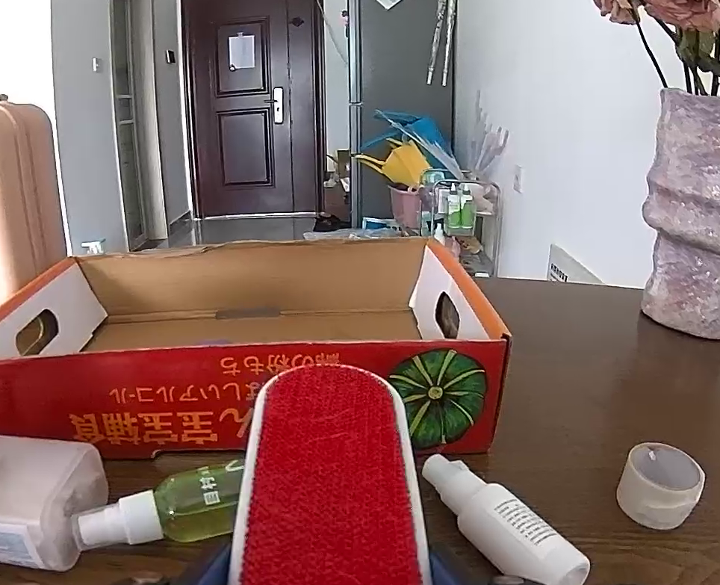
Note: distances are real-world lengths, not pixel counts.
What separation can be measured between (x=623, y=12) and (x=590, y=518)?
511mm

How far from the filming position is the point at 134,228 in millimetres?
3654

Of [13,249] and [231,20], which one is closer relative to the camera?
[13,249]

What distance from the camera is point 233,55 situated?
4382mm

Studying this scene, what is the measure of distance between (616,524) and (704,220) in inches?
13.51

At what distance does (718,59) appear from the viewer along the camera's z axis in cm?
40.9

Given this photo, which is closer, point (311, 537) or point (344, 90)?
point (311, 537)

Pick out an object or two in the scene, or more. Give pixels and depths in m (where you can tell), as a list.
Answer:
- small green spray bottle (171, 504): 0.217 m
- open red cardboard box (223, 400): 0.275 m
- clear tape roll (660, 486)
- white spray bottle (507, 527): 0.209 m
- purple vase (705, 220): 0.451 m
- red lint brush (331, 527): 0.125 m

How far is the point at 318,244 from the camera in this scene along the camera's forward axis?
1.589ft

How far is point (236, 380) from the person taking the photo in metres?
0.271

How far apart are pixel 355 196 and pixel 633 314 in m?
2.667

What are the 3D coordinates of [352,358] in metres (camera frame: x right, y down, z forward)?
(-0.004, 0.033, 0.272)

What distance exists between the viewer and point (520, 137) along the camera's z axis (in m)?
1.805

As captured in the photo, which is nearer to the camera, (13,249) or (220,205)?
(13,249)

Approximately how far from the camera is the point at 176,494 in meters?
0.221

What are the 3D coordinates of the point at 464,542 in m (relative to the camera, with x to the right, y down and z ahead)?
(0.050, 0.112, 0.233)

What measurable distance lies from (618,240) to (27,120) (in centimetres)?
110.5

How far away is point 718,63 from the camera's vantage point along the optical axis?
40.6cm
